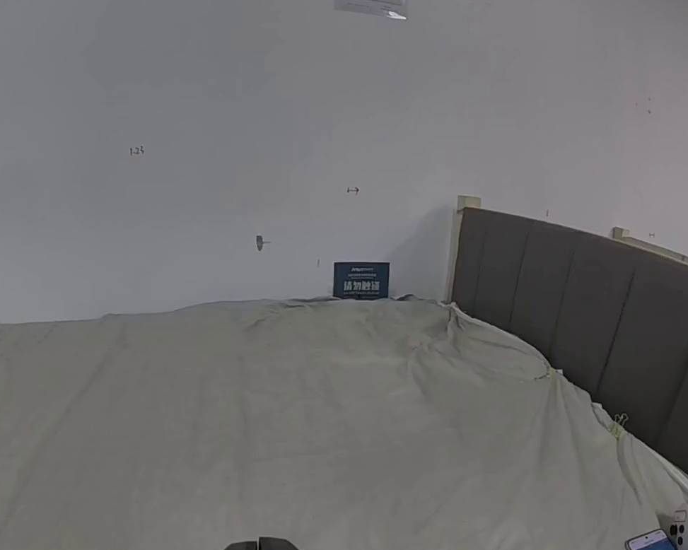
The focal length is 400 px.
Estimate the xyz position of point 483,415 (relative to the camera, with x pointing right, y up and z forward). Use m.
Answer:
(0.230, -0.212, 0.600)

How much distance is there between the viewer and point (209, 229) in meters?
1.109

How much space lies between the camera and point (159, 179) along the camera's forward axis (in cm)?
103.9

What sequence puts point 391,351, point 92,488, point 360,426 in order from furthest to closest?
point 391,351 → point 360,426 → point 92,488

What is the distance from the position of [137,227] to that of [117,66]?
484 millimetres

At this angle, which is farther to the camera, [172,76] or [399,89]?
[399,89]

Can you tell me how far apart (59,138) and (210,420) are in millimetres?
952

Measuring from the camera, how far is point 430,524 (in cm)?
38.4

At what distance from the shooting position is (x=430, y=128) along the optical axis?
121.7 cm

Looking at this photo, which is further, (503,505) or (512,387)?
(512,387)

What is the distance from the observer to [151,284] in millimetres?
1088

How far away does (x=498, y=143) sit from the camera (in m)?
1.286

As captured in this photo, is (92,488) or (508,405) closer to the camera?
(92,488)

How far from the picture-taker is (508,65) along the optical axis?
123.5 centimetres

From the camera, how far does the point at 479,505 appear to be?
1.357 feet

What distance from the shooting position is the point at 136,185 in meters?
1.023

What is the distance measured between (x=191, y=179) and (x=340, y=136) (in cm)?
43.7

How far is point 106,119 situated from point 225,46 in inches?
15.32

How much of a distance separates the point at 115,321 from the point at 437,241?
99.6 cm

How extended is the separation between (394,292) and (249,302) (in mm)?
467

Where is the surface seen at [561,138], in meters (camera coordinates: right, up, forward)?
(0.808, 0.535, 1.346)

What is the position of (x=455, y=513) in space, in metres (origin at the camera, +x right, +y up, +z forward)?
(0.141, -0.264, 0.401)

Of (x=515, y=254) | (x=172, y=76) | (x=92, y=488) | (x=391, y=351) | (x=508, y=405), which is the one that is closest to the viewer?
(x=92, y=488)
